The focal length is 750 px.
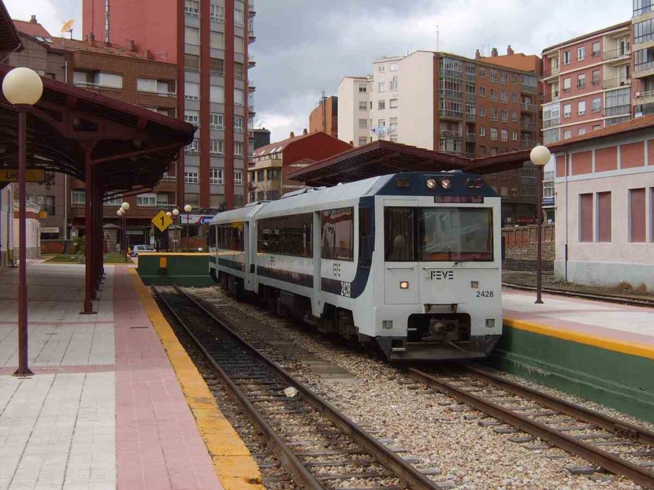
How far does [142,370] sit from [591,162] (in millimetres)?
20276

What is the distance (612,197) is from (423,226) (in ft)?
51.4

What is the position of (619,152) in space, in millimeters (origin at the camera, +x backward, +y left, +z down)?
(-24297, -9435, -2994)

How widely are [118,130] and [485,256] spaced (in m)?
9.27

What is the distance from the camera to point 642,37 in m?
58.6

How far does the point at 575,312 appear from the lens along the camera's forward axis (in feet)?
46.3

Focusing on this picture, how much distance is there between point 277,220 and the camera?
16922 millimetres

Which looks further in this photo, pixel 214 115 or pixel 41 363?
pixel 214 115

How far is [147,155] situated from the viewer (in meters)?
20.9

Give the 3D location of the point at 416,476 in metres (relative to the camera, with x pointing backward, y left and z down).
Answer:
(-5.84, -0.69, 1.79)

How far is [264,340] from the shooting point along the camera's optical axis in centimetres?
1509

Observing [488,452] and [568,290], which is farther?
[568,290]

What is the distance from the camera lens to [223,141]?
69375 mm

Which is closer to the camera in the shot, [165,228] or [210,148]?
[165,228]

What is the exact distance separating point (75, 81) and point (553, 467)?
6199 cm

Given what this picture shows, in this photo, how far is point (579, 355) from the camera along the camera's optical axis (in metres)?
9.56

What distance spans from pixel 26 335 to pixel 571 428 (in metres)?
6.28

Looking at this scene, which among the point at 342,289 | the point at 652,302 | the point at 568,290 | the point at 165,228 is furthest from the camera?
the point at 165,228

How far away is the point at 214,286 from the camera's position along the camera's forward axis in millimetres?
31375

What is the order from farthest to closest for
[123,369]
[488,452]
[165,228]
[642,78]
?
[642,78], [165,228], [123,369], [488,452]

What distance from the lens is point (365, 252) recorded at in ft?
36.0

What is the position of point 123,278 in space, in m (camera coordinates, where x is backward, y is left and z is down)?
(-29.06, 7.84, 1.29)

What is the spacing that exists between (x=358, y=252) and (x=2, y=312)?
9329 mm
